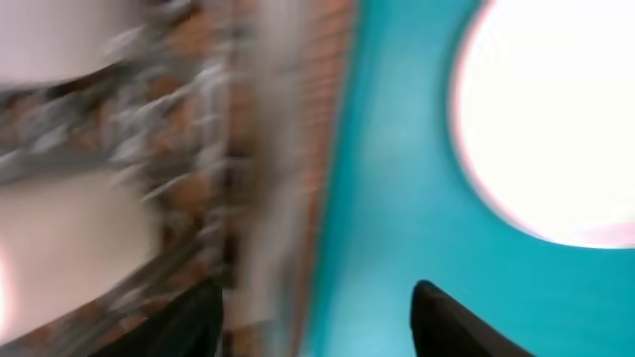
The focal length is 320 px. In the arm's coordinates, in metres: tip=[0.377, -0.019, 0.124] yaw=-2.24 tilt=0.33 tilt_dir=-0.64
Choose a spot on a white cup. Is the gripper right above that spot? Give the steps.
White cup: pixel (61, 34)
Where the gripper would land: (318, 207)
Offset right in the image ≈ -0.102 m
Offset up in the image ≈ 0.085 m
Image right, in the arm's axes = (cos(yaw), sin(yaw)) = (cos(-2.24), sin(-2.24)) = (-0.620, -0.784)
Image up, in the arm's axes = (-sin(yaw), cos(yaw)) = (0.784, -0.620)
Move = offset right * image right + offset up * image up = -0.102 * (-0.620, -0.784) + 0.085 * (0.784, -0.620) = (0.130, 0.027) m
Target = tip + move = (0.377, -0.019) + (0.130, 0.027) = (0.507, 0.008) m
Length of the move = sqrt(0.130^2 + 0.027^2) = 0.133 m
Lined up (within 0.02 m)? 0.133 >= 0.02, so no
